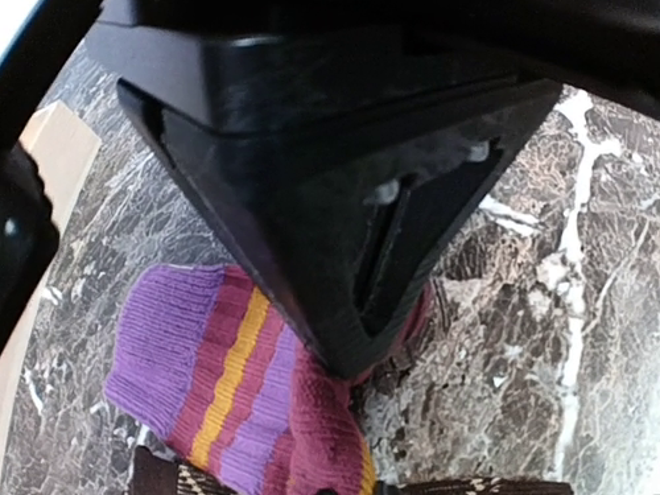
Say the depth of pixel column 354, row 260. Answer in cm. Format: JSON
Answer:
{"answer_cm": 7}
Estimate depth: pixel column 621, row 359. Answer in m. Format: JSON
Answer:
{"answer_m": 0.13}
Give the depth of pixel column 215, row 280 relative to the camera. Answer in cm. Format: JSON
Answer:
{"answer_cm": 19}
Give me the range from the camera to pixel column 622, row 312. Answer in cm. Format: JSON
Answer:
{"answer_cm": 13}
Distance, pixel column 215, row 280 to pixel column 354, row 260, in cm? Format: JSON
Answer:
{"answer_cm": 13}
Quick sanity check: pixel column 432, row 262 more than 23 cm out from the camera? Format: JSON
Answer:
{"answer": false}
